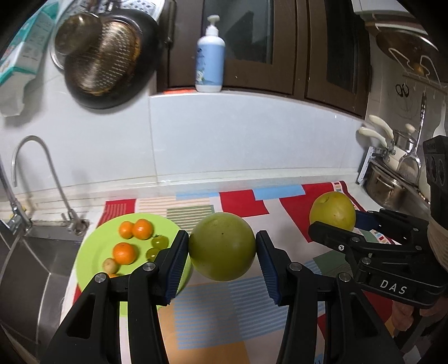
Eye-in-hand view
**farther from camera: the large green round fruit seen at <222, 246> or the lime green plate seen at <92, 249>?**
the lime green plate

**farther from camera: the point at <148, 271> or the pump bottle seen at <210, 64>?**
the pump bottle seen at <210, 64>

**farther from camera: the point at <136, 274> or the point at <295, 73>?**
the point at <295, 73>

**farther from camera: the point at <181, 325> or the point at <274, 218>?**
the point at <274, 218>

